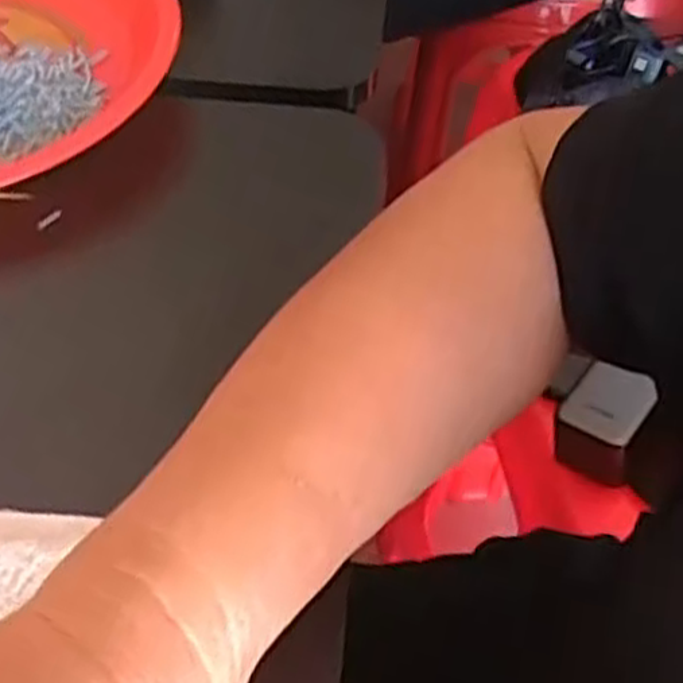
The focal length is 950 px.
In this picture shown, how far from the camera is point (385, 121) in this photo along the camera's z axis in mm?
1318

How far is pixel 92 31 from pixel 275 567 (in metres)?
0.356

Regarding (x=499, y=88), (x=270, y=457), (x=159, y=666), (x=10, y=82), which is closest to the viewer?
(x=159, y=666)

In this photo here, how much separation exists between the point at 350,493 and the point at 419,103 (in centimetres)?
110.9

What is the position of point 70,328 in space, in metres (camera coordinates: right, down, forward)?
(-0.142, -0.008, 0.512)

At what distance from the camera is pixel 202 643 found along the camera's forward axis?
21.2 centimetres

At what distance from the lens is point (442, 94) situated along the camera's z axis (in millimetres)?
1289

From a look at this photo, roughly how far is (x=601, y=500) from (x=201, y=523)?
48.0 centimetres

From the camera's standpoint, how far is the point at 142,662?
0.660 feet

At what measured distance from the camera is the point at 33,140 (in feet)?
1.447

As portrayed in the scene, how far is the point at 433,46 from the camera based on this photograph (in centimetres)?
118.8

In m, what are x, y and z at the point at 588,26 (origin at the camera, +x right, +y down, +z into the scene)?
(0.252, -0.322, 0.930)

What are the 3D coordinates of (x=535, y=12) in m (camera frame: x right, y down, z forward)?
(0.252, -0.426, 1.181)

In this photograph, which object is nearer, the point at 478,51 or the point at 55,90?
the point at 55,90

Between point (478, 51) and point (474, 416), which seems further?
point (478, 51)

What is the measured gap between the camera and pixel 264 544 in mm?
229

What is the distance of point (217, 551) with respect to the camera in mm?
222

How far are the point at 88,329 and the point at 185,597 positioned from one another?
1.048 ft

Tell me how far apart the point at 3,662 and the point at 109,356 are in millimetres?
329

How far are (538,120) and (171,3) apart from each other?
22.4 centimetres

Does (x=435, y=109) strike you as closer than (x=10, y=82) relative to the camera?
No

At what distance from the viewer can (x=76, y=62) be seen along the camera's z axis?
1.577 ft

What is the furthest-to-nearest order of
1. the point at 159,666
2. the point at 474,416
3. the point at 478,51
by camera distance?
the point at 478,51
the point at 474,416
the point at 159,666
